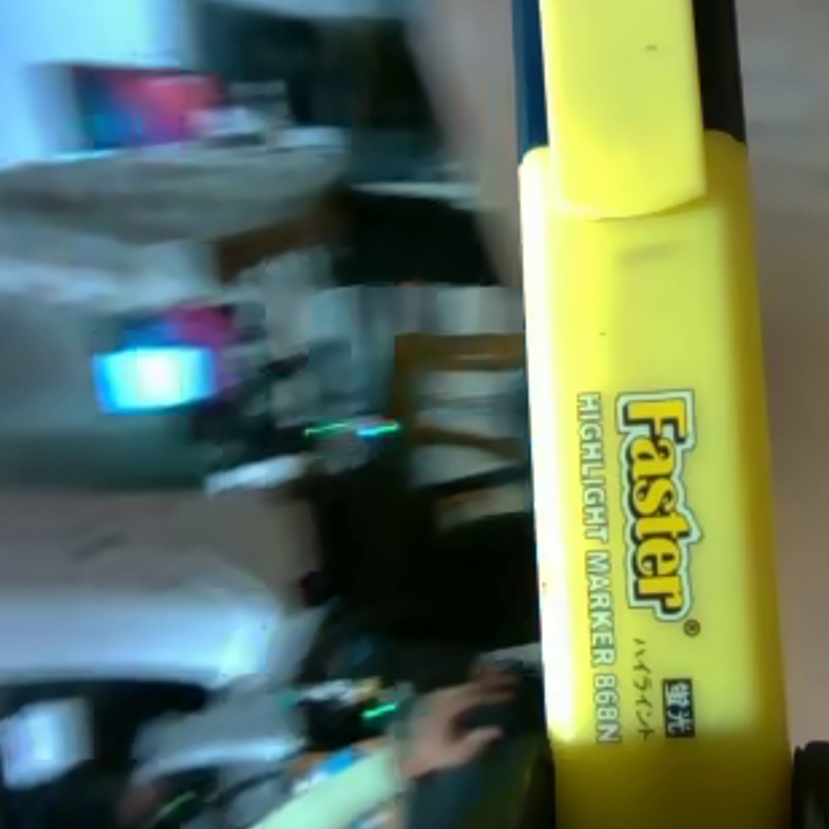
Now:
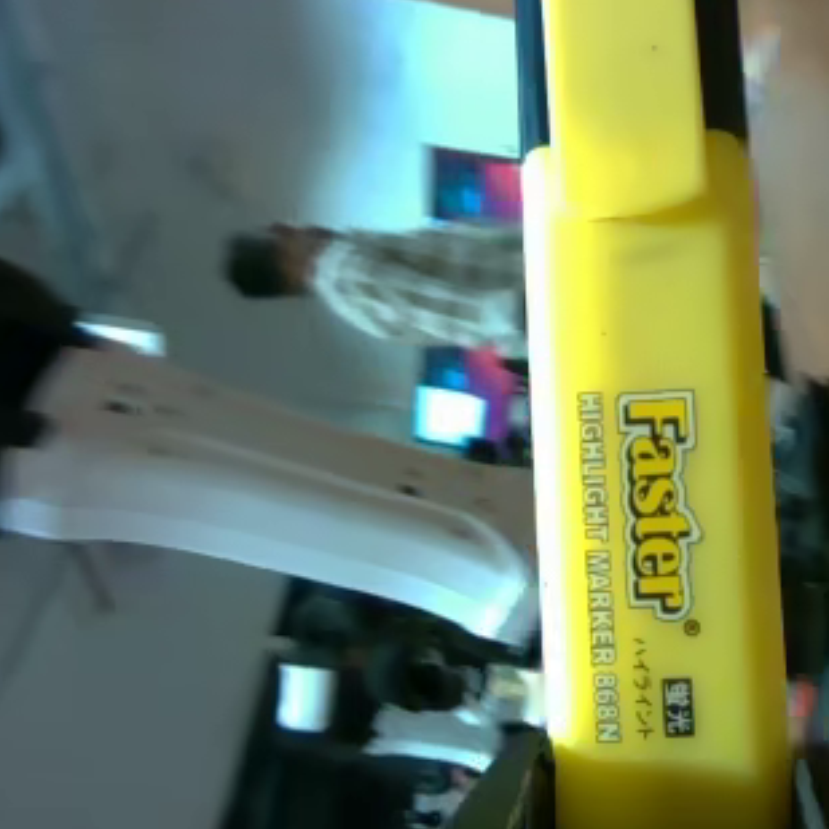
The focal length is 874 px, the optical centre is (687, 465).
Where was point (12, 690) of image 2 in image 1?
out of view
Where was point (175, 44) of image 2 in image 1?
out of view
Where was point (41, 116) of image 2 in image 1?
out of view
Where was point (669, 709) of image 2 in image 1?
moved
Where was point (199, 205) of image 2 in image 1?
out of view
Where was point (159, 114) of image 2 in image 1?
out of view
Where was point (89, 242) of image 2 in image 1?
out of view
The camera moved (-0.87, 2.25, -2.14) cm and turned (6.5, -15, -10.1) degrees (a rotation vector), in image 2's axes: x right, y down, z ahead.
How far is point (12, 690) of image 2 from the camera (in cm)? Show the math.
In image 1: out of view, so can't triangulate
Estimated depth ≈ 332.6 cm
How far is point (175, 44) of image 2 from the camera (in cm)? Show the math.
In image 1: out of view, so can't triangulate
Estimated depth ≈ 337.2 cm
